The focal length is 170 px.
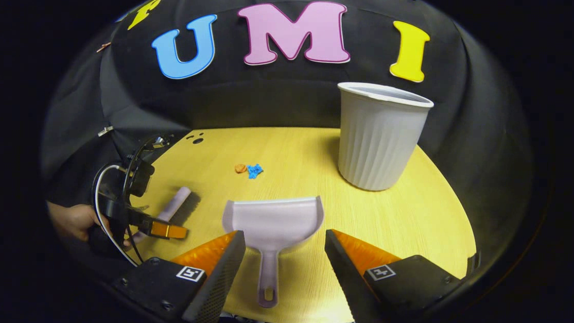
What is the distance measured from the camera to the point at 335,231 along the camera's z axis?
0.137 m

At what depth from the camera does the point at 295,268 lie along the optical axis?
0.717 ft

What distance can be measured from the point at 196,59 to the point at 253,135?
1.493 feet

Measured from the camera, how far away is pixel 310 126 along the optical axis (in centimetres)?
67.7

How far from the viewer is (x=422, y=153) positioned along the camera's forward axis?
1.533ft

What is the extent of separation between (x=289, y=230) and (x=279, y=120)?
20.48 inches

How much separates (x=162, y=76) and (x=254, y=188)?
75.2 centimetres

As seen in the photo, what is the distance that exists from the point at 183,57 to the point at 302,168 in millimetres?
701

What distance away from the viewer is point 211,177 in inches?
17.88

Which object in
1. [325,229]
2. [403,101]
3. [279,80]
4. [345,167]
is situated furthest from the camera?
[279,80]

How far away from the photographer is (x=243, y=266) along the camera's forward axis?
22.4 cm

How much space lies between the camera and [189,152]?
1.988 feet

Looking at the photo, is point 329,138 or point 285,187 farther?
point 329,138

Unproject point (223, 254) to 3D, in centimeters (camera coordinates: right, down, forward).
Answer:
(-4.6, 7.7, 9.5)

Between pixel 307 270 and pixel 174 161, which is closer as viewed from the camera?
pixel 307 270

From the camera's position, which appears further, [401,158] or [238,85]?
[238,85]

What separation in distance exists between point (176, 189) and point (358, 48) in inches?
30.48

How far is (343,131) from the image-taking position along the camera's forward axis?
1.173 feet

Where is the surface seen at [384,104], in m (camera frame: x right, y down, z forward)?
(0.164, -0.108, 0.226)

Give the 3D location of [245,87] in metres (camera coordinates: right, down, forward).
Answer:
(-0.162, -0.329, 0.571)

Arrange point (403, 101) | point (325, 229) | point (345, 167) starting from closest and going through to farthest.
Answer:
point (403, 101), point (325, 229), point (345, 167)

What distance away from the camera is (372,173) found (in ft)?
1.051

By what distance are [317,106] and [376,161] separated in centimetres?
38.4
